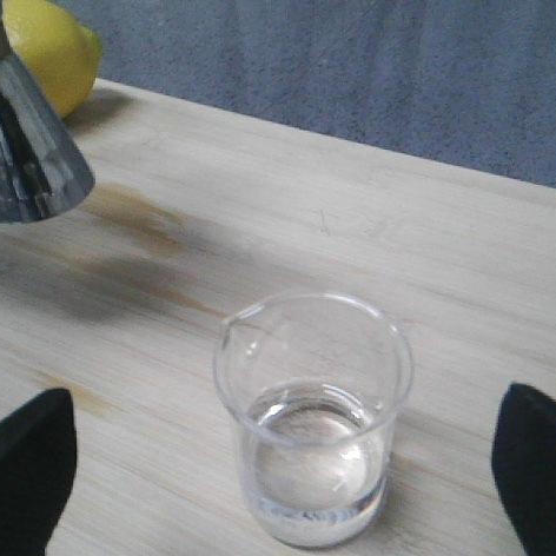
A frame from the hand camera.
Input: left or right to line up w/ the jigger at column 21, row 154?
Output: Left, that's it.
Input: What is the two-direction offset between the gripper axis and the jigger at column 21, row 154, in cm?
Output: It's 8.7 cm to the left and 4.0 cm up in the gripper's frame.
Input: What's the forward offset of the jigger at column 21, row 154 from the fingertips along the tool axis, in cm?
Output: Something like 9.0 cm.
